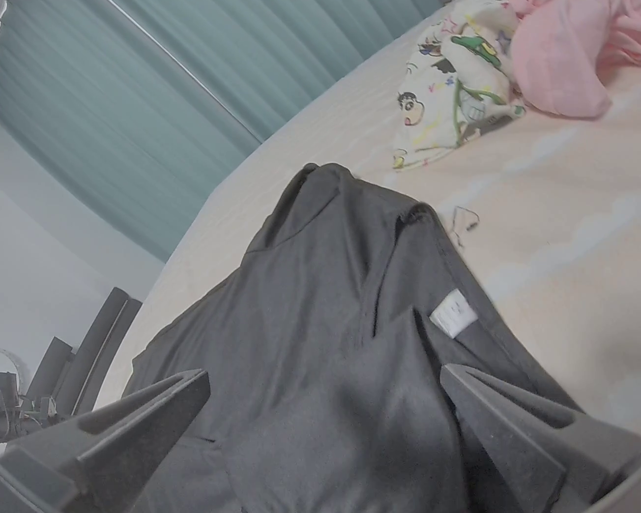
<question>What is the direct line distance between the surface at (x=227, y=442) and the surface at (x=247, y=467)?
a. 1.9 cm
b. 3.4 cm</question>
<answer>b</answer>
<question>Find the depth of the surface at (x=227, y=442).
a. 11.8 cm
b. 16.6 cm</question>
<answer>b</answer>
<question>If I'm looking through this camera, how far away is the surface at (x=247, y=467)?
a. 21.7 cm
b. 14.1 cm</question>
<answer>b</answer>
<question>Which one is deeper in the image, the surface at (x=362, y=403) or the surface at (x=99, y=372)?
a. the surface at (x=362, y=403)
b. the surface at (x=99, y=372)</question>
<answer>b</answer>
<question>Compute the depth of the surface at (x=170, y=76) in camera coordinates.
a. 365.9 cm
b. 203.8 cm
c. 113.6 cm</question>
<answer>c</answer>
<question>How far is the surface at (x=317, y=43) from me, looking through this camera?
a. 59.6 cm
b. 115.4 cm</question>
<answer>b</answer>
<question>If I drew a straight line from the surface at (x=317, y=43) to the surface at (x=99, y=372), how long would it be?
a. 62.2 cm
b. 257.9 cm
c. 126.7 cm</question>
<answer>b</answer>
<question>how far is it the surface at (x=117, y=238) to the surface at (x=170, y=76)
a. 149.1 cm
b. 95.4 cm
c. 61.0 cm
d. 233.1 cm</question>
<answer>a</answer>
